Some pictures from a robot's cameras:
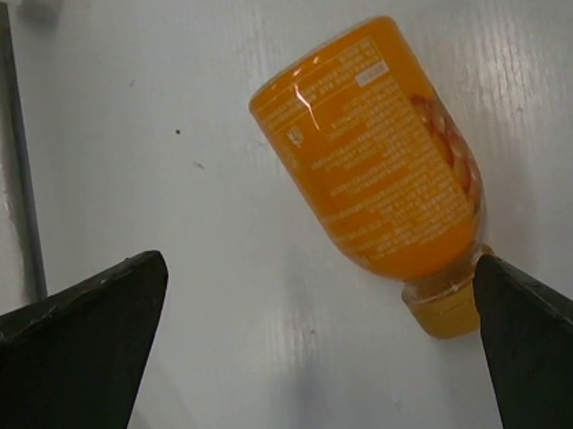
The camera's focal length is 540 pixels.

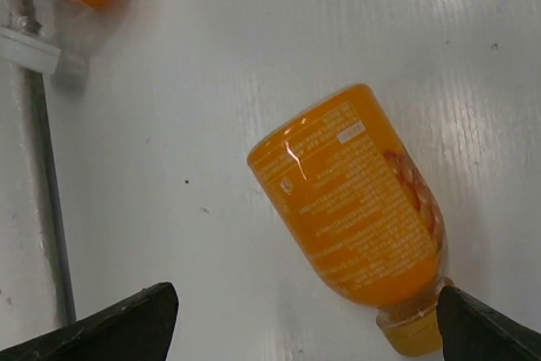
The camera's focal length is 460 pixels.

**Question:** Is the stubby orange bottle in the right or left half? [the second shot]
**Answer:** right

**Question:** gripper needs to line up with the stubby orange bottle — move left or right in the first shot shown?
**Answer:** right

